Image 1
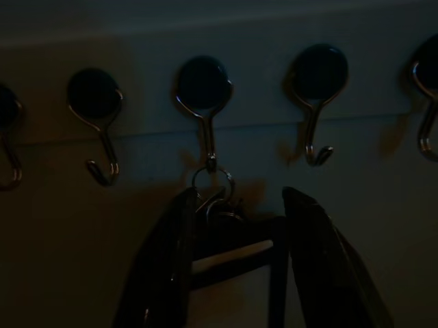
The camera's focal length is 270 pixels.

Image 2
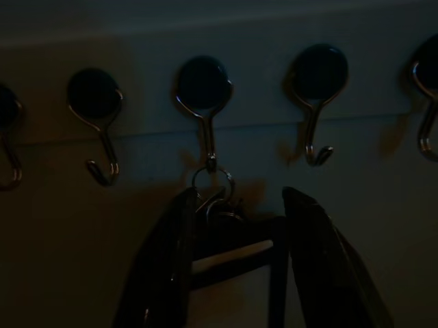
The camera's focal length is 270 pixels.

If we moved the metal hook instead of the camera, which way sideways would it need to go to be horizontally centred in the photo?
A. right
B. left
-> B. left
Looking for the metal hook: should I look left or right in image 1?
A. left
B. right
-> B. right
